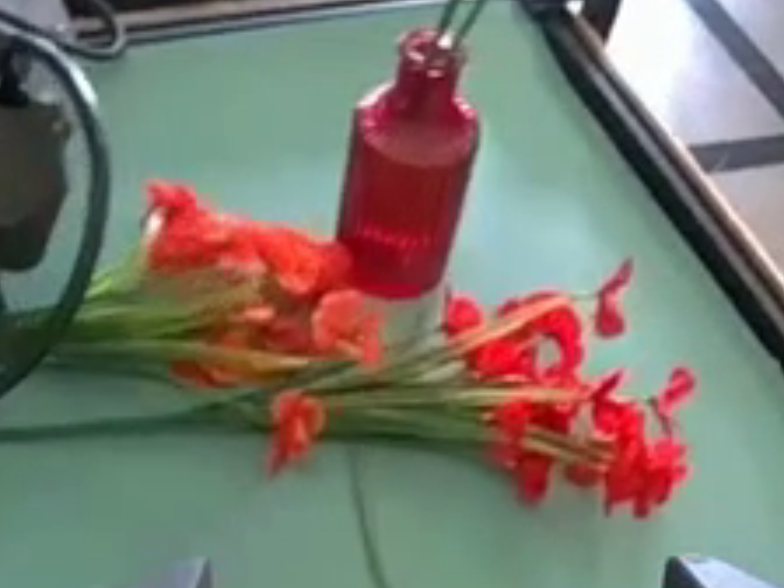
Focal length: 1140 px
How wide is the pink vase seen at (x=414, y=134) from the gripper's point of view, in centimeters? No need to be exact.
approximately 5 centimetres
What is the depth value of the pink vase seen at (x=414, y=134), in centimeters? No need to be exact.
approximately 51 centimetres
